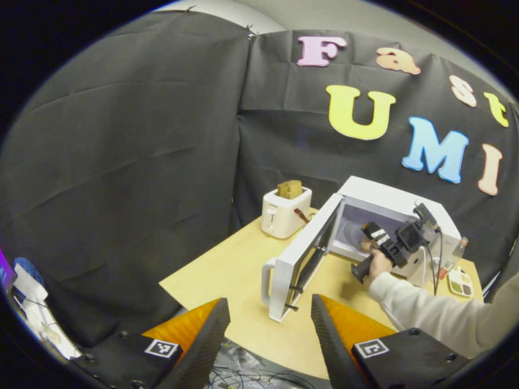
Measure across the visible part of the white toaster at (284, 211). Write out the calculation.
Real size ~ 17.4 cm
Edge pixels: (262, 210), (308, 214)
Apparent size = sqrt((308 - 262)**2 + (214 - 210)**2) = 46 px
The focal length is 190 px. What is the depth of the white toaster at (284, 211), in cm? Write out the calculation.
Distance from the camera = focal length * real size / apparent size = 190 * 17.4 / 46 = 71.9 cm
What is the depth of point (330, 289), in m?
0.52
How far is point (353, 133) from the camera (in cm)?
80.0
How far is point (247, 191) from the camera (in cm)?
119.2
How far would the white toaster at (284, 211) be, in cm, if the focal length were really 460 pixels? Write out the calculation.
Distance from the camera = focal length * real size / apparent size = 460 * 17.4 / 46 = 174.0 cm
